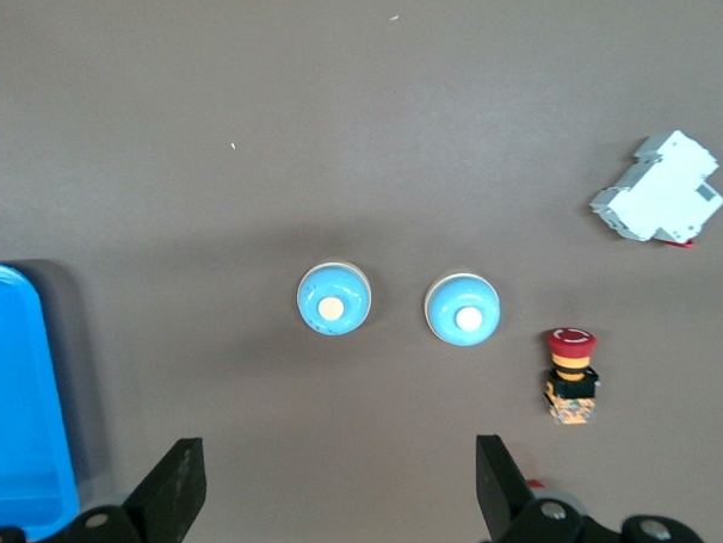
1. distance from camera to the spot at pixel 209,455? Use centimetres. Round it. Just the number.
44
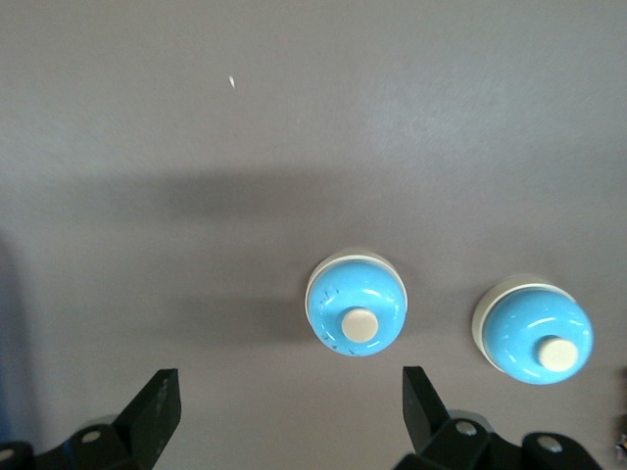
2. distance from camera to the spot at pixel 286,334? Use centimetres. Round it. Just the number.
26
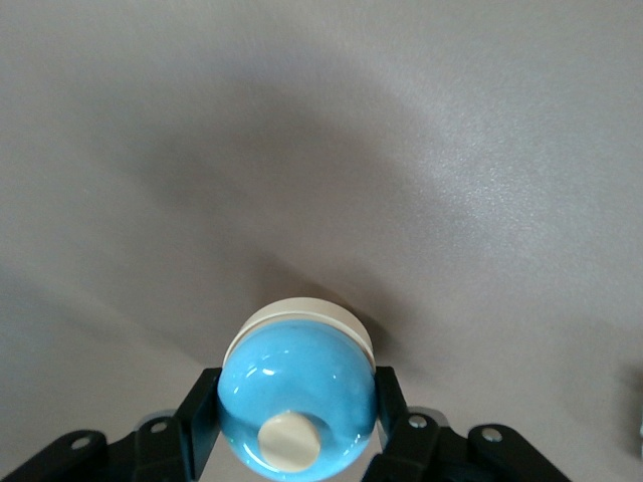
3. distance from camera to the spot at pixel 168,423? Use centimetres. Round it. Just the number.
11
